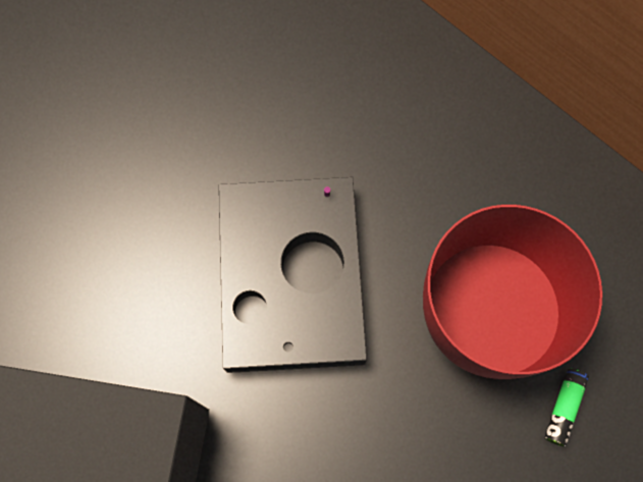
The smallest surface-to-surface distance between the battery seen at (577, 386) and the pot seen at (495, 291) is 17 mm.
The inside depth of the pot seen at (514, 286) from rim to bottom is 67 mm.
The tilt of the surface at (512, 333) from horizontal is 0 degrees.
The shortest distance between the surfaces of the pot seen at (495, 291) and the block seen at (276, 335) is 40 mm.
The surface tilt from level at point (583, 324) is 87 degrees.
